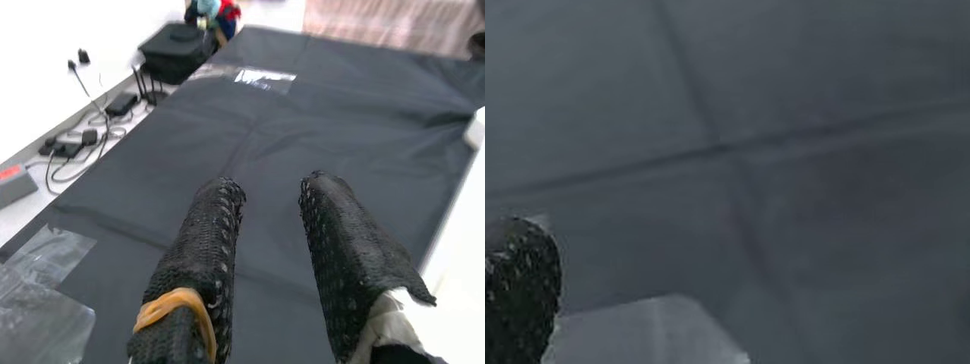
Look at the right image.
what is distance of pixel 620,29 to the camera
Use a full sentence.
The range from the camera to pixel 620,29 is 13.6 in.
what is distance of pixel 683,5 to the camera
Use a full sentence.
The range from the camera to pixel 683,5 is 14.4 in.
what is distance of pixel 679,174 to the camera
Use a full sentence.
The range from the camera to pixel 679,174 is 10.5 in.
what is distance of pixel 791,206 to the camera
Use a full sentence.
The range from the camera to pixel 791,206 is 10.0 in.
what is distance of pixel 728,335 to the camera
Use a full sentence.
The range from the camera to pixel 728,335 is 8.3 in.
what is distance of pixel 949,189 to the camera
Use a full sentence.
The range from the camera to pixel 949,189 is 10.3 in.
